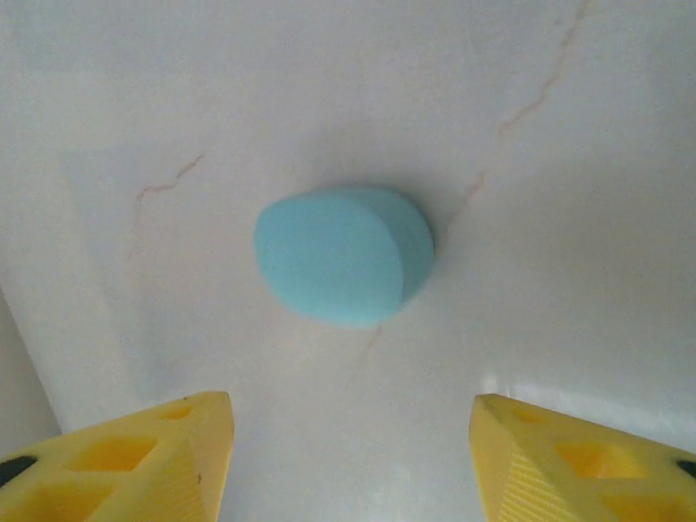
- Between the point at 371,489 and the point at 598,394, which is nearer the lens? Answer in a sentence.
- That's the point at 598,394.
- Depth-wise, which is further back, the point at 651,111 or the point at 175,168? Tell me briefly.
- the point at 175,168
- How far back from the lens is the point at 497,132? Tell me briefly.
- Looks like 107 mm.
- In the actual world, the point at 497,132 is how far from the point at 355,296? Tell me briefly.
- Around 57 mm.
- What depth does the camera see the point at 355,296 at? Tell me briefly.
- Somewhere near 121 mm.
- What's the camera depth reading for the point at 210,103? Tell me briefly.
- About 169 mm from the camera.
- What is the direct line distance between the point at 598,394 and the point at 175,168? Answer in a sentence.
- It's about 187 mm.
